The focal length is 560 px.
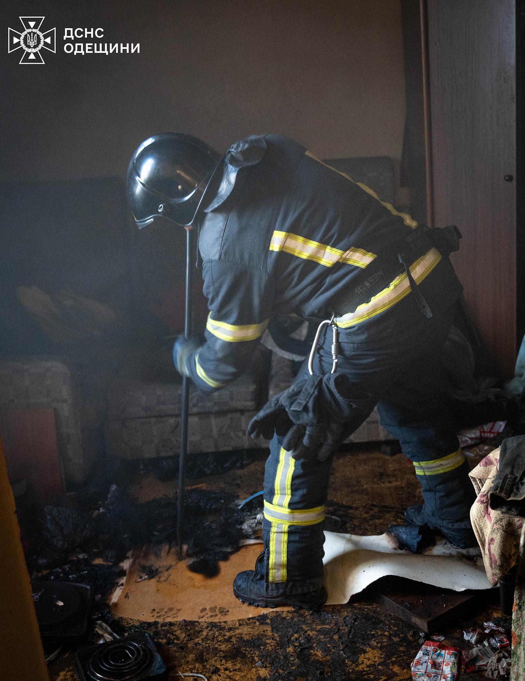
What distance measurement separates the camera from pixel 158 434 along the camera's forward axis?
327cm

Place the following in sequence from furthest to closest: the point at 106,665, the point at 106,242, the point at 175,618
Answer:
1. the point at 106,242
2. the point at 175,618
3. the point at 106,665

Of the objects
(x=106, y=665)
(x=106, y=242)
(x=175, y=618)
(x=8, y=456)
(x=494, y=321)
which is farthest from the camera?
(x=106, y=242)

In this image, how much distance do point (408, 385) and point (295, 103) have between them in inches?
120

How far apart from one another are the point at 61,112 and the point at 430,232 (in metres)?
3.35

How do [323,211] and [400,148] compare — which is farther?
[400,148]

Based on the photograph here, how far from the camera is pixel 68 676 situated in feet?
5.87

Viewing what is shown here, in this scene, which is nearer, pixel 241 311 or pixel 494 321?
pixel 241 311

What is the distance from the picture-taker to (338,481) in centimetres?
305

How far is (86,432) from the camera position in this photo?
313 centimetres

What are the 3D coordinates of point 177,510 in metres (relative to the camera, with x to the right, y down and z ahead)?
(-0.41, 0.83, 2.70)

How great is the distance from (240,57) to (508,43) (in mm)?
1974

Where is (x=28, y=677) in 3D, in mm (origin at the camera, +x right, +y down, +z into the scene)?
(-406, 584, 965)

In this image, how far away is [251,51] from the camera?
4.27m

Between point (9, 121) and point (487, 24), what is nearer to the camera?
point (487, 24)

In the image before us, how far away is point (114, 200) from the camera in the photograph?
4242 millimetres

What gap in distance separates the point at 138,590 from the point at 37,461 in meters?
1.13

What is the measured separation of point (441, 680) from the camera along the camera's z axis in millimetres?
1635

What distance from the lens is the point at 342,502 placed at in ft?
9.25

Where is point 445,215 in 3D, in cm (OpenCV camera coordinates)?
(125, -85, 379)

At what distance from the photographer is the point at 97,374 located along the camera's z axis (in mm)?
3291

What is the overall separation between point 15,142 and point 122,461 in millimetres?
2606

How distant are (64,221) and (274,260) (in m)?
2.87
